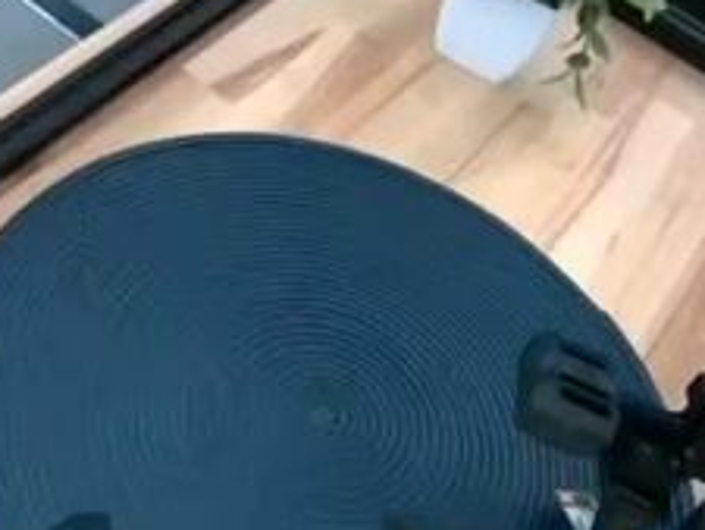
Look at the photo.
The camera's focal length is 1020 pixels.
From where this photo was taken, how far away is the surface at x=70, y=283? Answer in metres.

0.496 metres

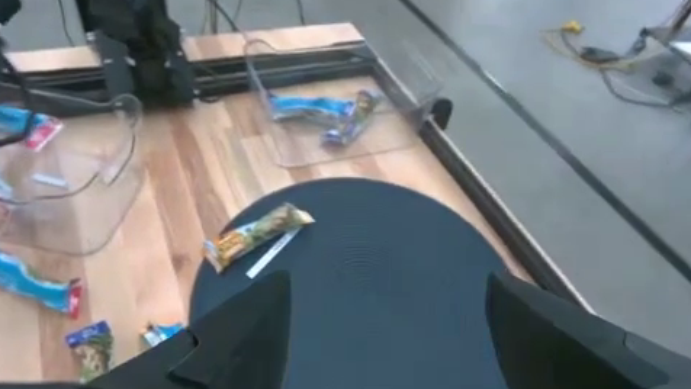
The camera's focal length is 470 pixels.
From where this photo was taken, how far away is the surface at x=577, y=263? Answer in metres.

1.766 metres

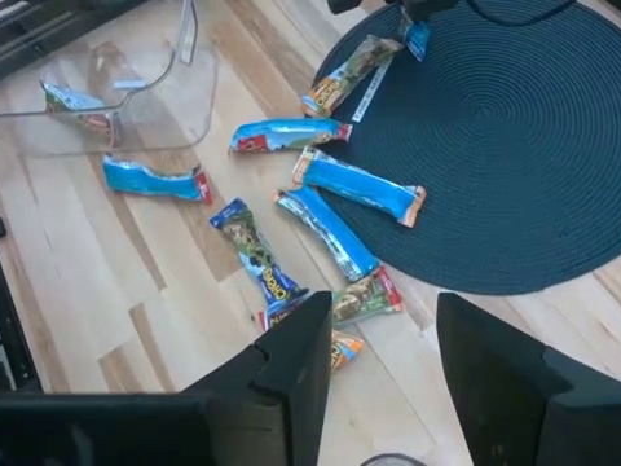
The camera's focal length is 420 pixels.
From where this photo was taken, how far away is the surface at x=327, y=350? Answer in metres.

0.091 metres

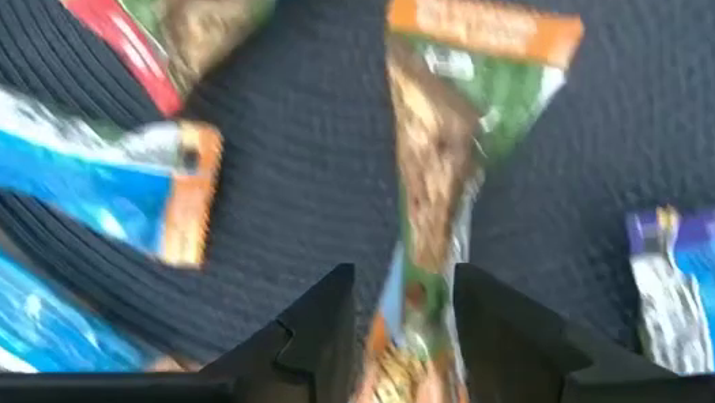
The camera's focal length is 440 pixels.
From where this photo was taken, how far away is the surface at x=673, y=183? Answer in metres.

0.121 metres

